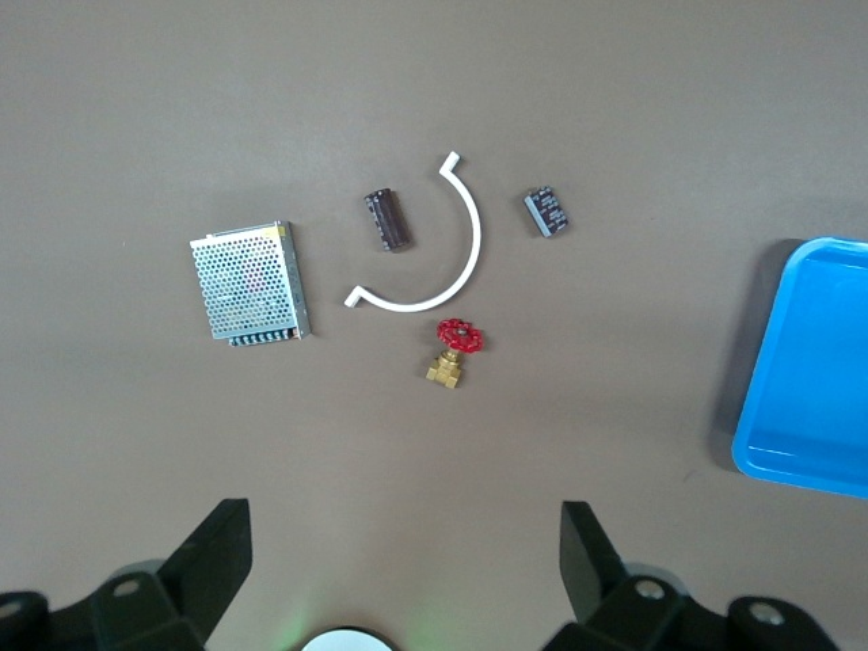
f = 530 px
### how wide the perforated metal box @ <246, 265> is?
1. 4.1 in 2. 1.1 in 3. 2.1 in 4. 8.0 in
1.

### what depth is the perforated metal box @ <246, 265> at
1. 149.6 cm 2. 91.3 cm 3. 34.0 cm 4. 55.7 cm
4.

